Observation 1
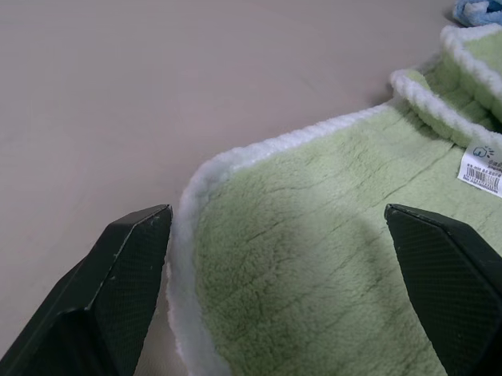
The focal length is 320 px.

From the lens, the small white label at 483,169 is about 0.151m away.
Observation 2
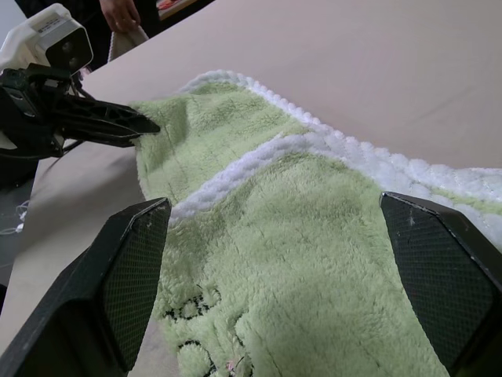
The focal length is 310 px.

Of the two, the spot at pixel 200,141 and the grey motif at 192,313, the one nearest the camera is the grey motif at 192,313.
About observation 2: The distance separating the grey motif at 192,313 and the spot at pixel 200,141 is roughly 0.134m.
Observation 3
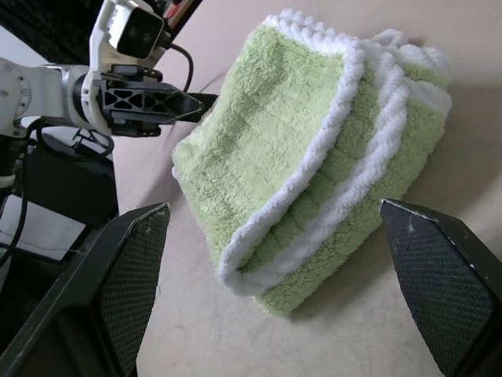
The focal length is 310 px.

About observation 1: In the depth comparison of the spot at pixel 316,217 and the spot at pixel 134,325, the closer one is the spot at pixel 134,325.
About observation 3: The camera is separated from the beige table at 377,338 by 0.112m.
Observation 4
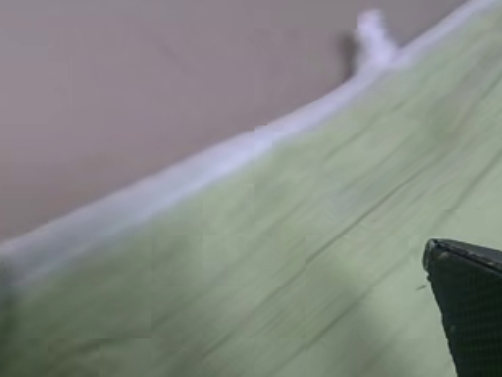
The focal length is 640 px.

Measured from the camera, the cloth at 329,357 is 0.132m away.
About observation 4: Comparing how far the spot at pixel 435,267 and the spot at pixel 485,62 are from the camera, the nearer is the spot at pixel 435,267.
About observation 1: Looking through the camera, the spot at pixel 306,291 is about 0.102m away.
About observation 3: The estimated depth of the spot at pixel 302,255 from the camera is 0.120m.
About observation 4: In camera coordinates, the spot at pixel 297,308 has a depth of 0.138m.
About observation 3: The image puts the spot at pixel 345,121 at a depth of 0.116m.
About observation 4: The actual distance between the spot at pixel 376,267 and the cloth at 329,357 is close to 0.029m.
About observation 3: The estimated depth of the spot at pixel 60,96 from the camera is 0.282m.
